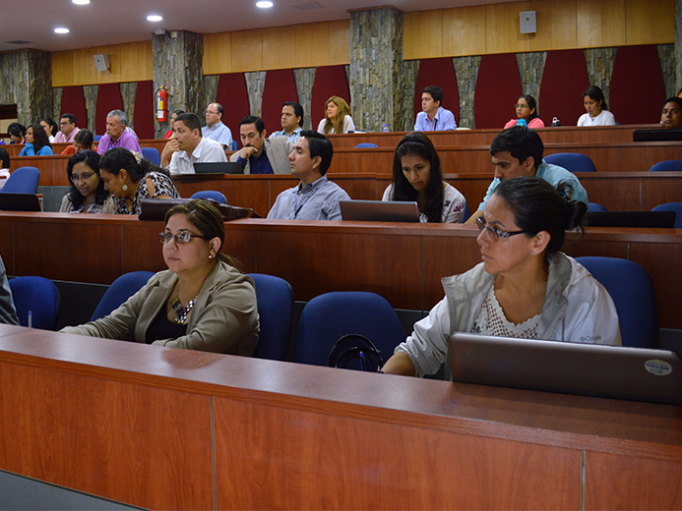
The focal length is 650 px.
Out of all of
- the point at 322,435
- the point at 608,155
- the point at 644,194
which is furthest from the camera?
the point at 608,155

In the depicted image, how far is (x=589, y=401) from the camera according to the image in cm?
105

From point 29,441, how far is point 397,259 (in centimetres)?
155

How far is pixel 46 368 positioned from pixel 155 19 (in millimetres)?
9933

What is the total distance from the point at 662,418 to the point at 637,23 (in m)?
9.57

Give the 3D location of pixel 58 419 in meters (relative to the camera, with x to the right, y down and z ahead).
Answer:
(-0.55, 0.32, 1.27)

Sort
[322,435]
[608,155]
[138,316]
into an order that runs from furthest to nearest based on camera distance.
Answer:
[608,155] > [138,316] > [322,435]

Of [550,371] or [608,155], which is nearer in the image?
[550,371]

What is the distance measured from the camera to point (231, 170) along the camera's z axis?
510cm

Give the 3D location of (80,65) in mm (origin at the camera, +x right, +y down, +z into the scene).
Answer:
(-5030, -3672, 12475)

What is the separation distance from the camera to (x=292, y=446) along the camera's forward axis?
3.54 ft

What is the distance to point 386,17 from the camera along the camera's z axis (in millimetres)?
9682

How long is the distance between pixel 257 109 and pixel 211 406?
34.9 ft

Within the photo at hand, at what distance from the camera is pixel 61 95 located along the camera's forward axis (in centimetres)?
1272

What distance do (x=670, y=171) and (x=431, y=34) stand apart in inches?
256

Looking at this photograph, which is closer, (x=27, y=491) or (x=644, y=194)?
(x=27, y=491)

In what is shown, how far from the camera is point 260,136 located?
566 cm

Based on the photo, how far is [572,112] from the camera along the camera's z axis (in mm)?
9727

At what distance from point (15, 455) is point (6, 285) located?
1.47m

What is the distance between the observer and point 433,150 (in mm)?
3270

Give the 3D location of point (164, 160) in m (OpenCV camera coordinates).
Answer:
(-1.64, -0.88, 6.04)

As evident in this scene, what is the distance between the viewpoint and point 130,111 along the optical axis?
12040mm

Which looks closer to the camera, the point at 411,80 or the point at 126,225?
the point at 126,225
